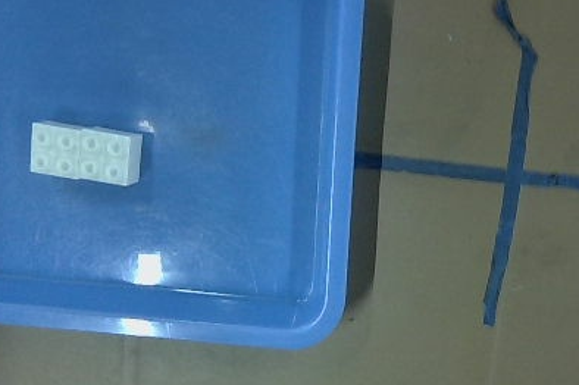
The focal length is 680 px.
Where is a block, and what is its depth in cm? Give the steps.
Pixel: (53, 141)
Endpoints: (53, 176), (57, 123)
Size in the image = √((57 - 53)² + (176 - 123)²) = 53 px
True size ≈ 3.4 cm
Depth = focal length × true size / size in the image = 680 × 3.4 / 53 = 43.6 cm
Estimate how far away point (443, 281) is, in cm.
45.1
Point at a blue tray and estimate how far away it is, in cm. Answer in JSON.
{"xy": [194, 27], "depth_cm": 43.0}
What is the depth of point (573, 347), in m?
0.453
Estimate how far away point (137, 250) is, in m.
0.464
